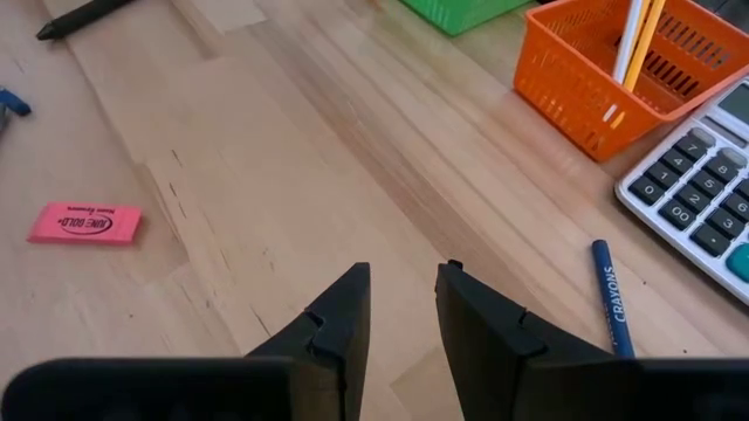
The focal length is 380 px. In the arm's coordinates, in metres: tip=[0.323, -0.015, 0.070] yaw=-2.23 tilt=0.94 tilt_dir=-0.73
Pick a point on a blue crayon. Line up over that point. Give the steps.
Blue crayon: at (610, 306)
Spot straight below the gripper: (376, 349)
Offset right in the picture ≈ 0.127 m
Offset up in the picture ≈ 0.025 m
Picture right, in the arm's axes = (cos(yaw), sin(yaw)) = (cos(-2.23), sin(-2.23)) = (-0.612, -0.790)
Picture up, in the arm's axes = (-sin(yaw), cos(yaw)) = (0.790, -0.612)
Move = offset right × picture right + offset up × picture up = 0.127 × (-0.612, -0.790) + 0.025 × (0.790, -0.612) = (-0.058, -0.116) m
Target = tip + move = (0.323, -0.015) + (-0.058, -0.116) = (0.265, -0.131) m
Distance to move = √((-0.058)² + (-0.116)²) = 0.130 m
Lined up to begin with (within 0.02 m)? 0.130 ≥ 0.02, so no
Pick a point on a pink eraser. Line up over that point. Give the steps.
Pink eraser: at (84, 222)
Spot straight below the gripper: (376, 349)
Offset right in the picture ≈ -0.146 m
Offset up in the picture ≈ 0.054 m
Picture right, in the arm's axes = (cos(yaw), sin(yaw)) = (cos(-2.23), sin(-2.23)) = (-0.612, -0.790)
Picture up, in the arm's axes = (-sin(yaw), cos(yaw)) = (0.790, -0.612)
Move = offset right × picture right + offset up × picture up = -0.146 × (-0.612, -0.790) + 0.054 × (0.790, -0.612) = (0.132, 0.082) m
Target = tip + move = (0.323, -0.015) + (0.132, 0.082) = (0.455, 0.067) m
Distance to move = √(0.132² + 0.082²) = 0.155 m
Lined up to begin with (within 0.02 m)? 0.155 ≥ 0.02, so no
